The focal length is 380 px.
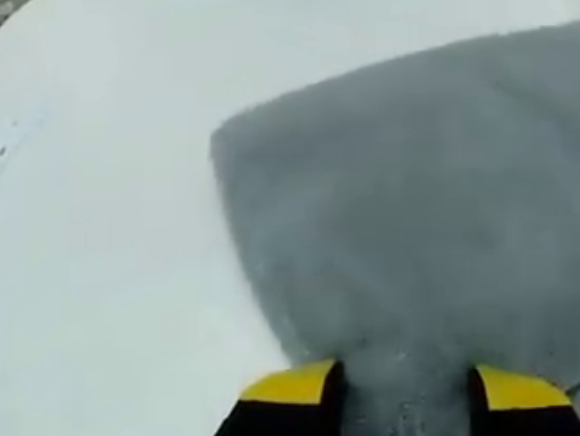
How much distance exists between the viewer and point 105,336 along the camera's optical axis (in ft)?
0.54

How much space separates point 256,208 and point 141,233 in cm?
7.1

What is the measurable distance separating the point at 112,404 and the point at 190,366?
0.155 feet

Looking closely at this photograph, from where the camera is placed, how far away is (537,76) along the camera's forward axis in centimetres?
15.7

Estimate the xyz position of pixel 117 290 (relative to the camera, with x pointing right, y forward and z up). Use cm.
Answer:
(-8.8, 17.4, -3.5)

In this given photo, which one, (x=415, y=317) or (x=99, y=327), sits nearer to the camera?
(x=415, y=317)

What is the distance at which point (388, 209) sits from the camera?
139 millimetres

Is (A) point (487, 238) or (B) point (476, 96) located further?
(B) point (476, 96)

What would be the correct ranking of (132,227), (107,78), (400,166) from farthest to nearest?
(107,78) → (132,227) → (400,166)

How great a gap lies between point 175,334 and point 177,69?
189mm

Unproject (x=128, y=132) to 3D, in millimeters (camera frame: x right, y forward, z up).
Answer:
(-110, 235, 54)

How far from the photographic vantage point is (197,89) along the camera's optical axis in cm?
24.0

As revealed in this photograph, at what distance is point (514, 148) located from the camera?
0.458 ft

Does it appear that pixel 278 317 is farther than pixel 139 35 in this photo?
No

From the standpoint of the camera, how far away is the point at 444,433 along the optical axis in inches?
3.82

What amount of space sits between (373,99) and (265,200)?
6.8 centimetres

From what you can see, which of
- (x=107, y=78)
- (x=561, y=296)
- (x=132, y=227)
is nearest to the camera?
(x=561, y=296)

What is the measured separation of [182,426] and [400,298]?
10.2 centimetres

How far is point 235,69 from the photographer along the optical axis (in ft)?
0.79

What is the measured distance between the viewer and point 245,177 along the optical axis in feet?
0.56

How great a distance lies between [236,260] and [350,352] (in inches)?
2.58

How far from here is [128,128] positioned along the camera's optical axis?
0.776 feet

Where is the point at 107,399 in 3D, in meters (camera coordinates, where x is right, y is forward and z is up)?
(-0.090, 0.147, -0.080)
